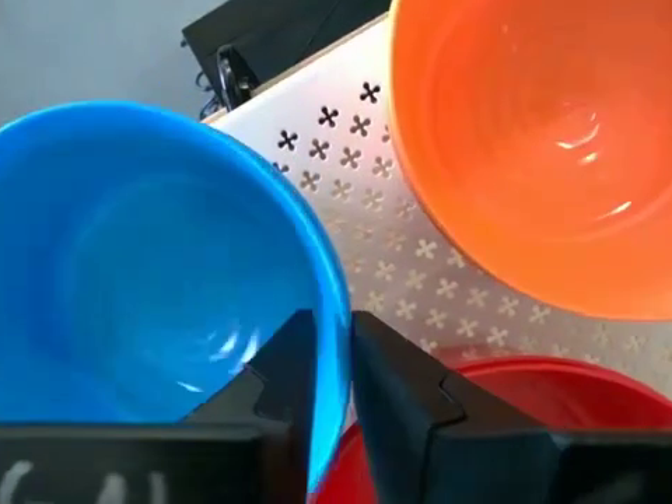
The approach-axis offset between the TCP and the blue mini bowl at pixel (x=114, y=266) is 4.3 centimetres.
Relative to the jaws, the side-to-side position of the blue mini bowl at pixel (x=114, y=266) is 7.2 centimetres left.
